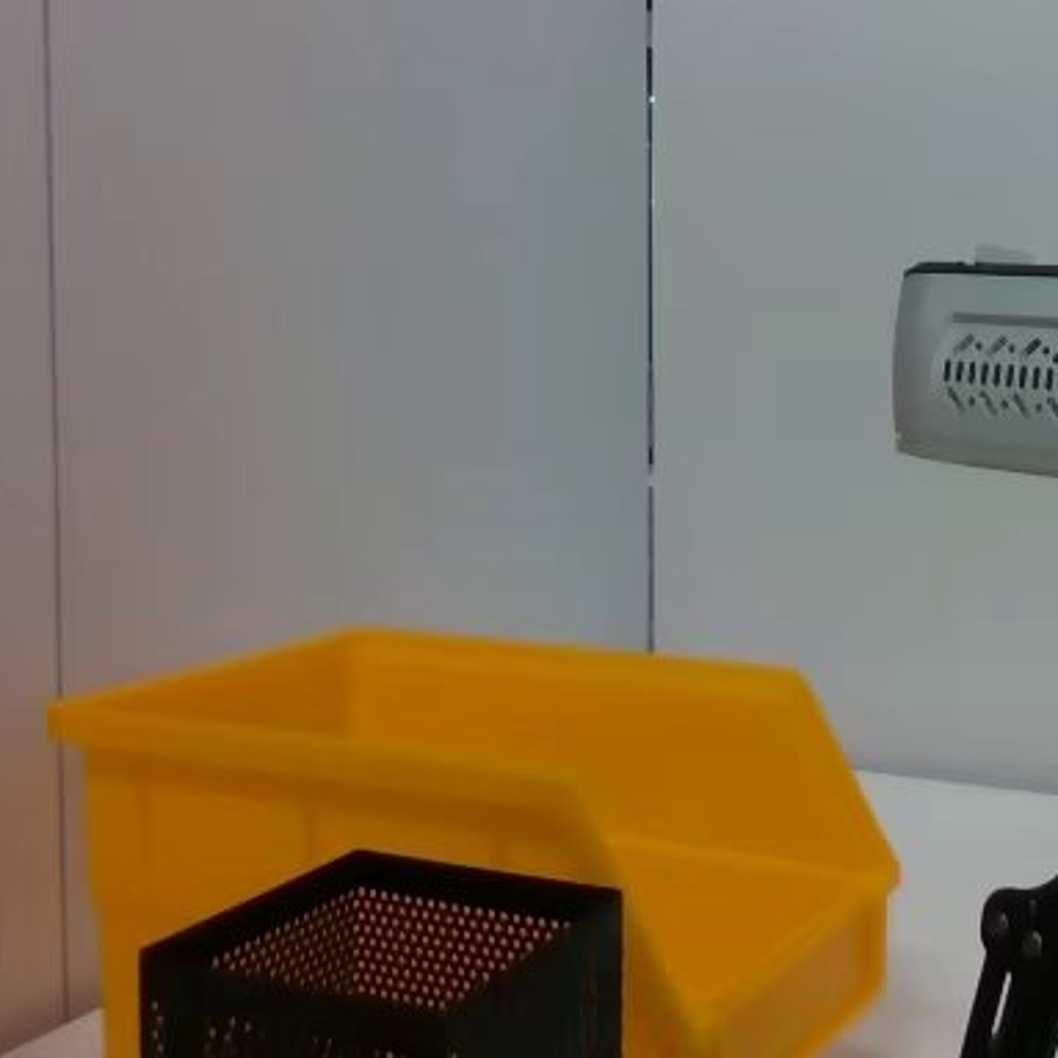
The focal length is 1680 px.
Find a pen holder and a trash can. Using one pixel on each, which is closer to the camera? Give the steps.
Pen holder: pixel (382, 965), depth ≈ 38.8 cm
Trash can: pixel (476, 813), depth ≈ 43.6 cm
Compare the depths: 38.8 < 43.6
Answer: pen holder
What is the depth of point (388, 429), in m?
0.738
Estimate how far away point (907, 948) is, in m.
0.639
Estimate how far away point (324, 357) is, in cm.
70.2
